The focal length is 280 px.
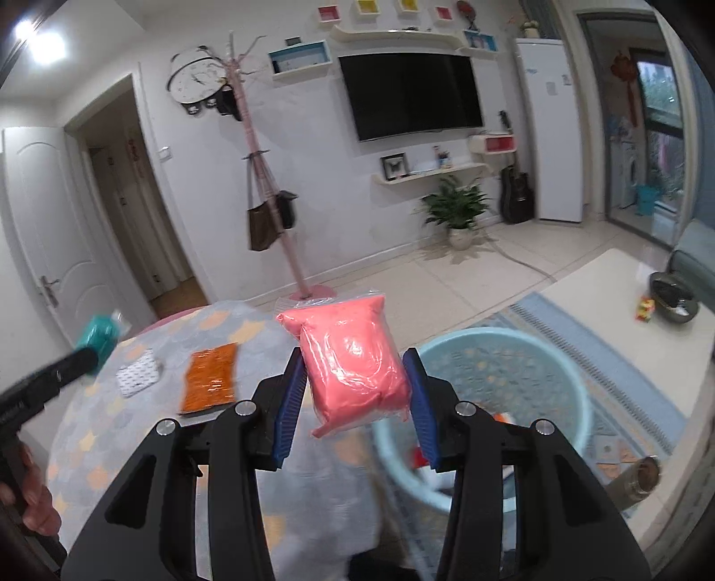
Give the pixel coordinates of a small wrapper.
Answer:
(645, 308)

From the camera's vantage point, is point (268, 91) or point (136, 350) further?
point (268, 91)

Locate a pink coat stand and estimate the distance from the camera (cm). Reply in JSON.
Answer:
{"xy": [267, 201], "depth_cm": 144.6}

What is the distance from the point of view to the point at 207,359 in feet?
1.04

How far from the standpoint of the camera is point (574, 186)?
5.629 ft

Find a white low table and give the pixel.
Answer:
(626, 322)

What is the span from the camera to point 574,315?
0.64 metres

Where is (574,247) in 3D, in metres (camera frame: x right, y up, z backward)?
(1.690, 0.334, -1.623)

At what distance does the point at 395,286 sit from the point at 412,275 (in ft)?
0.51

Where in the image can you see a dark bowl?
(673, 296)

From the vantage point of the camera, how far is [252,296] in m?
1.94

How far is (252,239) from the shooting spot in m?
1.44

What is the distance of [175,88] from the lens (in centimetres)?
109.0

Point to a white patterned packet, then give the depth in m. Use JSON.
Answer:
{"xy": [136, 379], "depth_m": 0.307}

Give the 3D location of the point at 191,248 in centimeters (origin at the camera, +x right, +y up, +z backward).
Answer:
(-115.9, 29.5, -165.7)

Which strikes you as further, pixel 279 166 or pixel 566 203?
pixel 566 203

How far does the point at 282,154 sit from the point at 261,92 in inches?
18.48

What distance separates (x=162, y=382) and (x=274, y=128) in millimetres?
1659

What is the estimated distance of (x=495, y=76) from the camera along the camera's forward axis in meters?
1.61

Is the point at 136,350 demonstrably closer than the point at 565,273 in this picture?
Yes

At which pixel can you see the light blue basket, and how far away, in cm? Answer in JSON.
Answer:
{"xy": [558, 357], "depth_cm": 29.0}

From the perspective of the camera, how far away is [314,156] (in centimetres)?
162.6

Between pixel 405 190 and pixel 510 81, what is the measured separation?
158.6 centimetres
